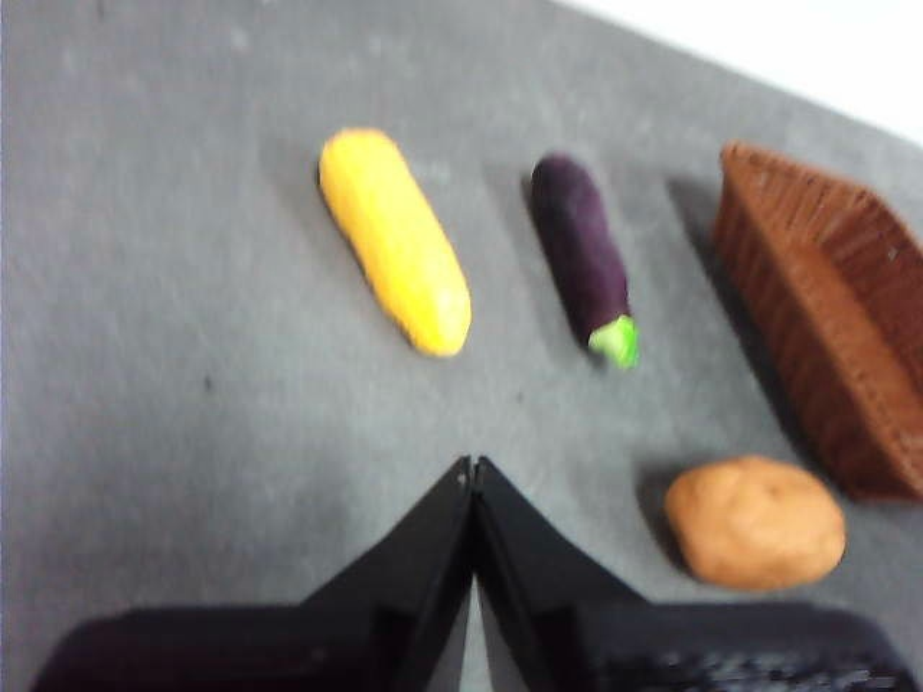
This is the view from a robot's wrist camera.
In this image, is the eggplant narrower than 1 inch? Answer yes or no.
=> no
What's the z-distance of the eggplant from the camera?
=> approximately 15.0 inches
